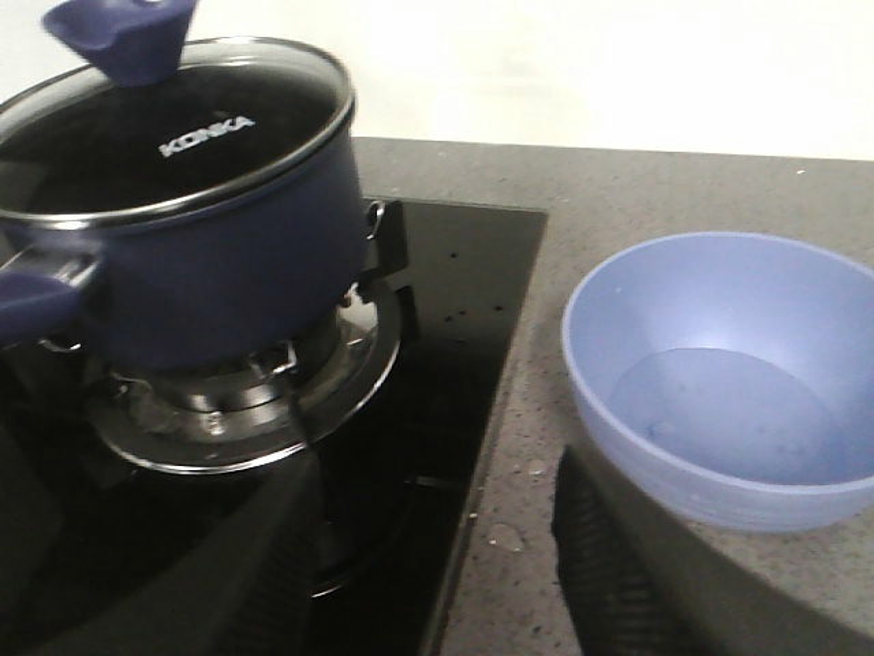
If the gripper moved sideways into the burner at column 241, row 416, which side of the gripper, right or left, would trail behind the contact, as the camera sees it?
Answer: right
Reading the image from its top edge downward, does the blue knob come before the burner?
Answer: yes
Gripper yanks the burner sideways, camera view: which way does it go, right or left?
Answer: right
